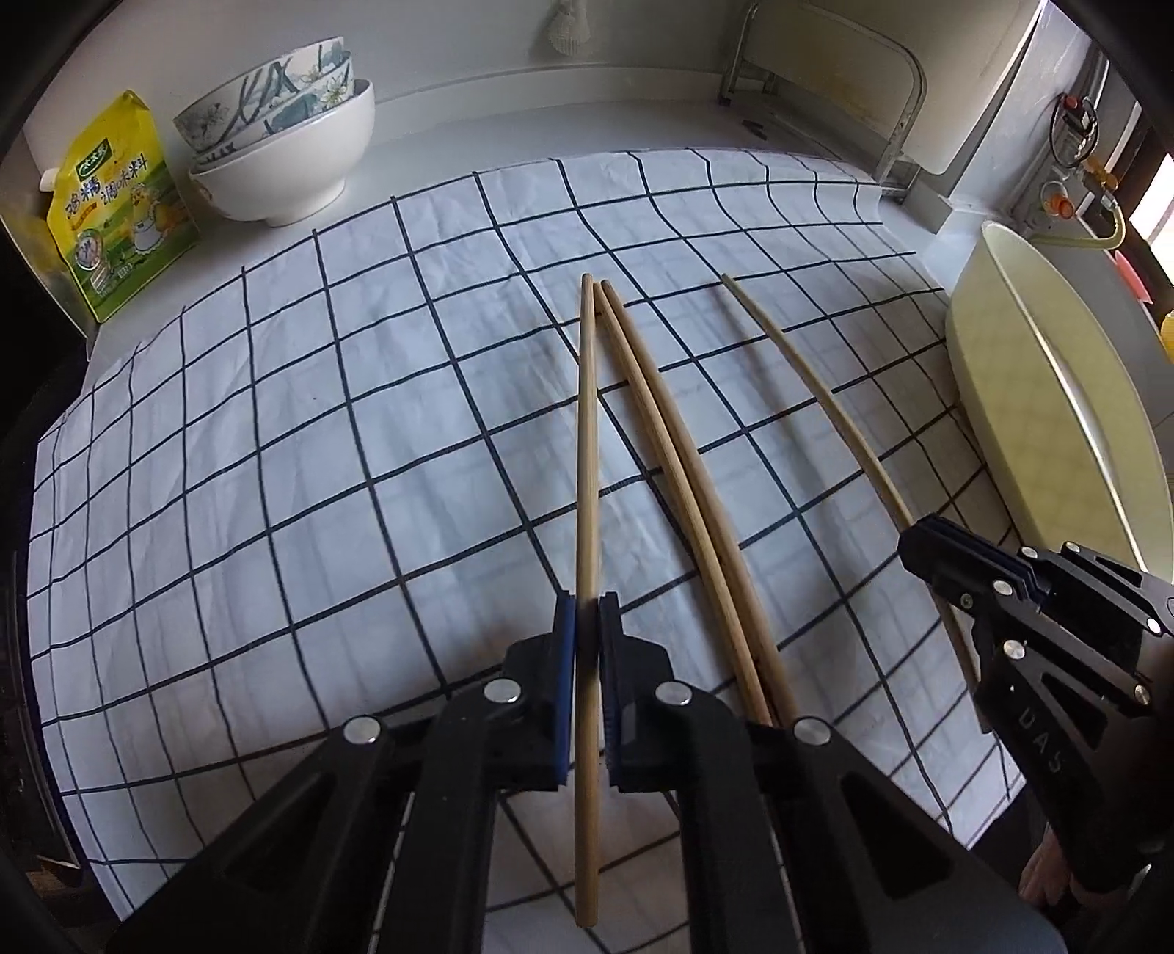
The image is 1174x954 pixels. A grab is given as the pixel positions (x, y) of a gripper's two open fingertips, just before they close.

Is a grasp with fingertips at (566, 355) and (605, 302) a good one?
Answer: No

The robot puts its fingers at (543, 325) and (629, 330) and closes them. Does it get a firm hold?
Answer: Yes

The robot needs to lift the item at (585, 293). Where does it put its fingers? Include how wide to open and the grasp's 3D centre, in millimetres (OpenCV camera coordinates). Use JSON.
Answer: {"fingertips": [[553, 322], [619, 326]], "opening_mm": 28, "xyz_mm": [0, -72, 184]}

